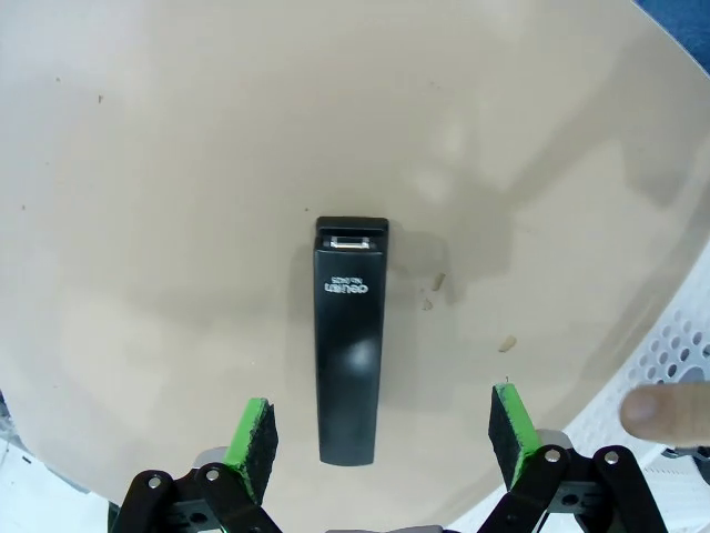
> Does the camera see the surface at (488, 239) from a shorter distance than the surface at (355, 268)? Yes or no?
No.
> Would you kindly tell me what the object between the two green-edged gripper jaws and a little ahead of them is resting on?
It is resting on a pale beige surface.
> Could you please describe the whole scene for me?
A black stapler lies on a pale beige surface with a few small marks and specks on it. Two black gripper jaws with green edges reach in from the bottom of the view. At the right, a fingertip is visible near a white surface with round holes, and there is a patch of blue in the upper right corner.
